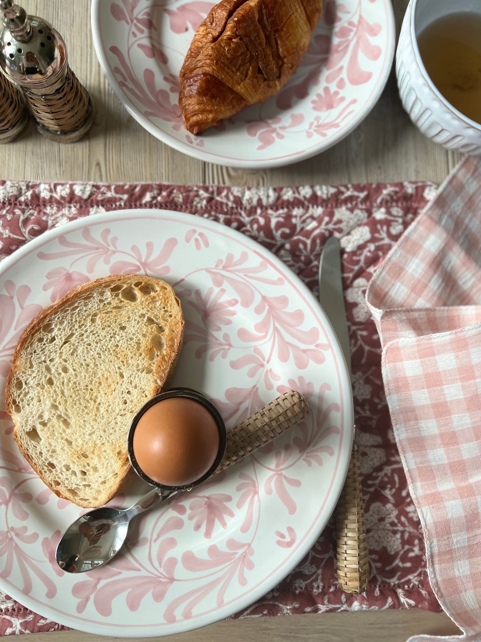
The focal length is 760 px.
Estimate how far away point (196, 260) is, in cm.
45.8
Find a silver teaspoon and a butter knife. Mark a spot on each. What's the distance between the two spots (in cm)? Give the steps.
Silver teaspoon: pixel (115, 521), depth ≈ 43.4 cm
Butter knife: pixel (352, 483), depth ≈ 45.0 cm
Gap across the image ≈ 13.9 cm
Depth gap = 45.0 - 43.4 = 1.6 cm
Straight-line distance = √(gap across the image² + depth gap²) = √(13.9² + 1.6²) = 14.0 cm
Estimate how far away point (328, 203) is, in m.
0.488
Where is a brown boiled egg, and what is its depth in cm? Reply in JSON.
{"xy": [175, 441], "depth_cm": 38.2}
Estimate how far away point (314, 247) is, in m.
0.485
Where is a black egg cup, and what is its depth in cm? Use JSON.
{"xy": [193, 398], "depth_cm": 40.4}
